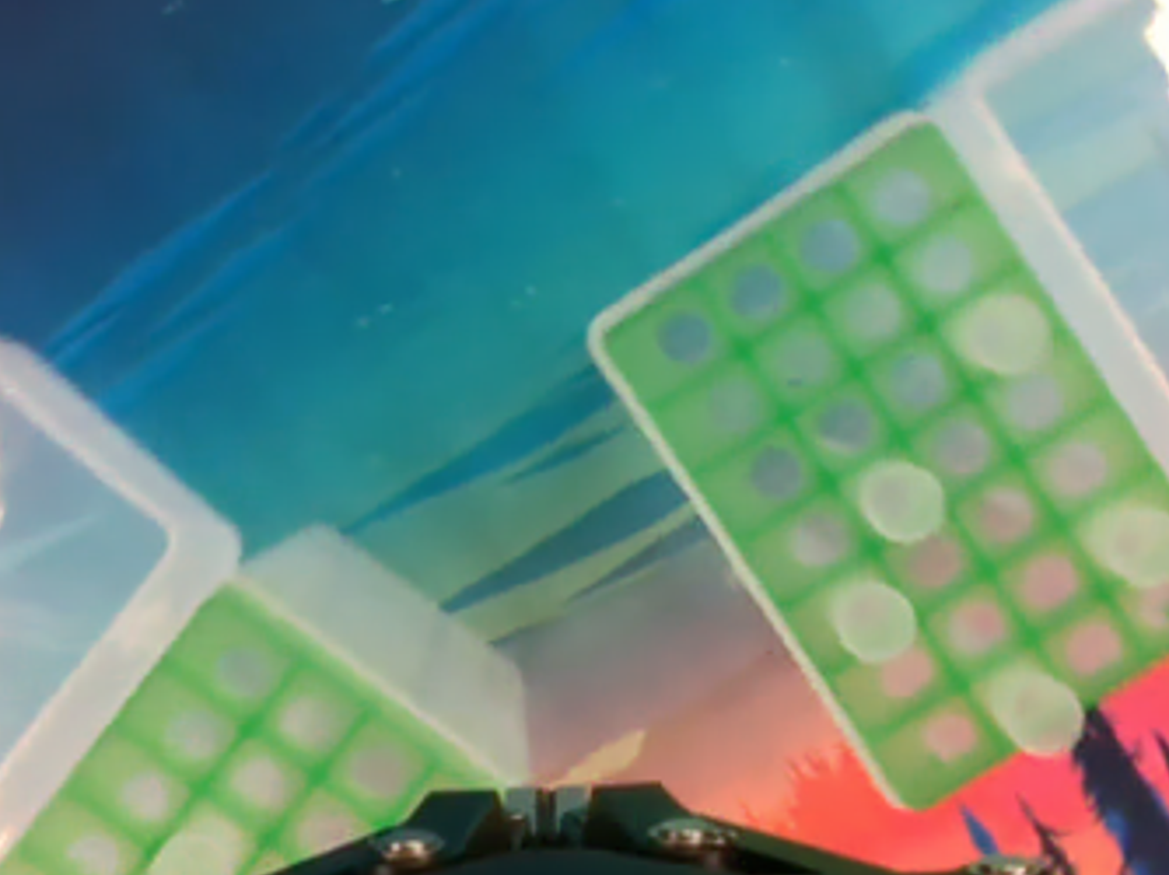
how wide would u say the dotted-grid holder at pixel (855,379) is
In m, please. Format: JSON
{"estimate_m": 0.085}
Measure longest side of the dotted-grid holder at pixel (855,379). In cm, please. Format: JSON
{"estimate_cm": 12.3}
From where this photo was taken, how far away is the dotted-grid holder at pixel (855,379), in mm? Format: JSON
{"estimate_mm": 331}
